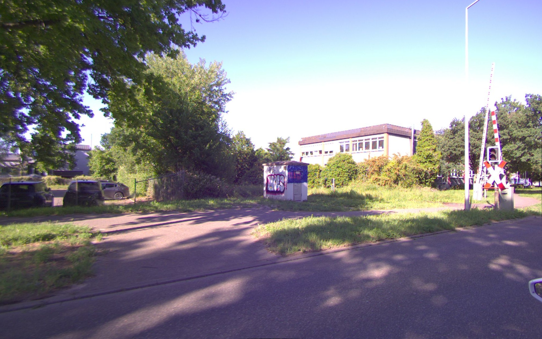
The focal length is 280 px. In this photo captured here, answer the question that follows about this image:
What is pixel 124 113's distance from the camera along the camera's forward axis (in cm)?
715

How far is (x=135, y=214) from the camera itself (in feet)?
32.1

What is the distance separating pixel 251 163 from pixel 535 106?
42514 millimetres

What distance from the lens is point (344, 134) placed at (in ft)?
143

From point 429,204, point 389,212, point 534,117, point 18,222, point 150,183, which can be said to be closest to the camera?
point 18,222

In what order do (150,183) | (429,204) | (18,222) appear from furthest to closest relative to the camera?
(150,183) > (429,204) > (18,222)

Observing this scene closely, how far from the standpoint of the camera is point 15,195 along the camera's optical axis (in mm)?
13947

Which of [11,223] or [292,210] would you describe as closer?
[11,223]

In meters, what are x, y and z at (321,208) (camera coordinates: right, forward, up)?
(2.17, 12.38, -1.57)

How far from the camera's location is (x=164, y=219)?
902 centimetres

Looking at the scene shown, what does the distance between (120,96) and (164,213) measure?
408 centimetres

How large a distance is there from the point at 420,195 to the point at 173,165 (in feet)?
62.4

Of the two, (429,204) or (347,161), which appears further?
(347,161)

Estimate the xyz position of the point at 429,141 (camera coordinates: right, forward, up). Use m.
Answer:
(17.42, 30.95, 3.20)

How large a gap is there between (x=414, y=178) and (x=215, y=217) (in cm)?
2856

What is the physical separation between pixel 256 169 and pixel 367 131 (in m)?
20.2

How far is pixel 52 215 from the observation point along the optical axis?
9.32 meters

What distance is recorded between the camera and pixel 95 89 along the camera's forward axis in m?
8.39

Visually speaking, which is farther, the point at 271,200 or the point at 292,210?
the point at 271,200

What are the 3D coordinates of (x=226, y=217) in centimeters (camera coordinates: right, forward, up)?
(-157, 933, -149)

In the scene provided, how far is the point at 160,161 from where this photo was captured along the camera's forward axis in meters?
22.5

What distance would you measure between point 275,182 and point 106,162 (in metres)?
44.8

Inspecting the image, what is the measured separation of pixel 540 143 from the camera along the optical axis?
24.9 m
